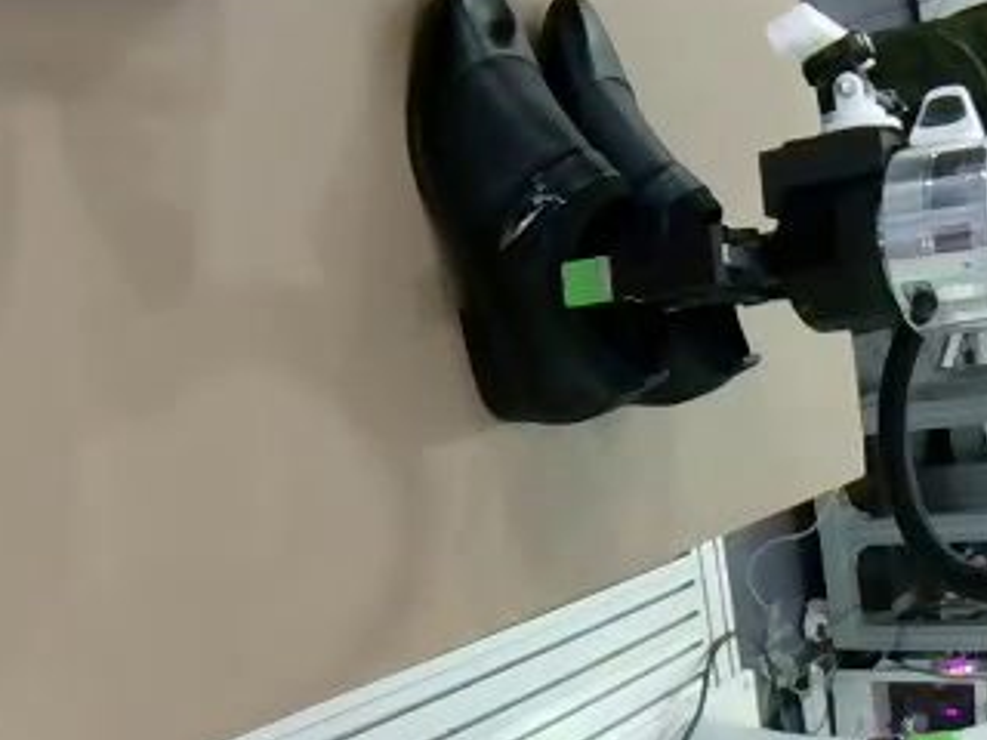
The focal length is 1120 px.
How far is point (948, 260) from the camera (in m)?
0.460
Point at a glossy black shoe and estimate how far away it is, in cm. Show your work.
Pixel: (519, 195)
Edge pixels: (434, 219), (609, 167)
Size in pixels = √((609 - 434)² + (219 - 167)²) = 183 px
Actual size ≈ 10.2 cm
Distance from the camera = focal length × actual size / size in pixels = 1120 × 10.2 / 183 = 62.4 cm
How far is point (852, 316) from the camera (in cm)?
50.7
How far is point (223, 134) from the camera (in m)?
0.506
